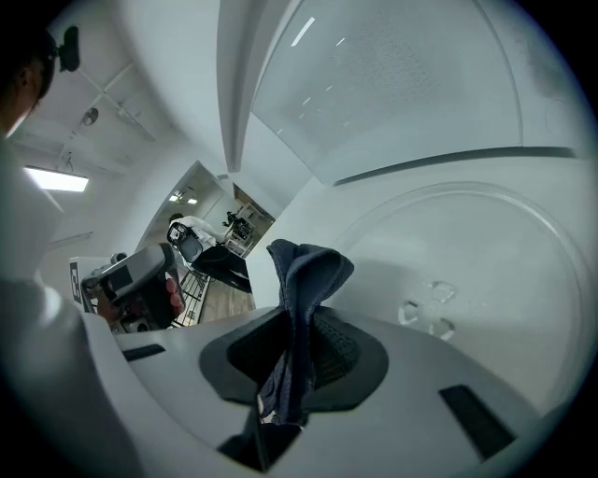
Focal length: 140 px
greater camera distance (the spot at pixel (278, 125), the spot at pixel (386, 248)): the spot at pixel (278, 125)
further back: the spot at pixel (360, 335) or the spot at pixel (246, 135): the spot at pixel (246, 135)
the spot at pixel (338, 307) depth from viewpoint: 133 millimeters
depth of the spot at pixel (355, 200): 238 millimeters
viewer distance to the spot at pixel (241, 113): 894 millimeters
